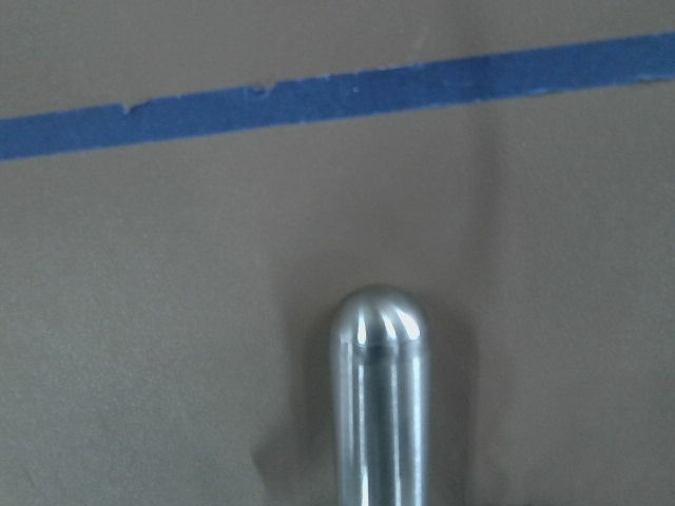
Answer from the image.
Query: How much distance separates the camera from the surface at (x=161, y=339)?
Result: 13.8 centimeters from the camera.
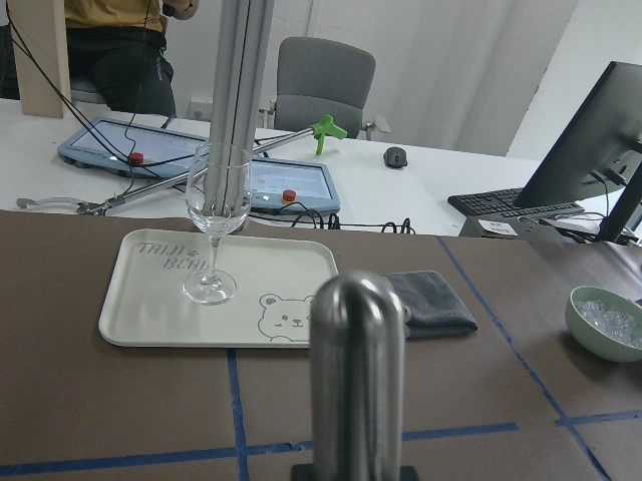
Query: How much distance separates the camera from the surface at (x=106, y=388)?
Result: 47.2 centimeters from the camera.
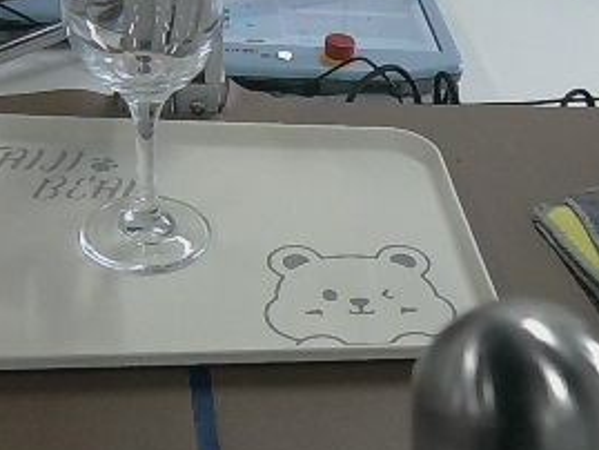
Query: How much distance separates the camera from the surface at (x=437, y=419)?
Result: 9.8 centimeters from the camera.
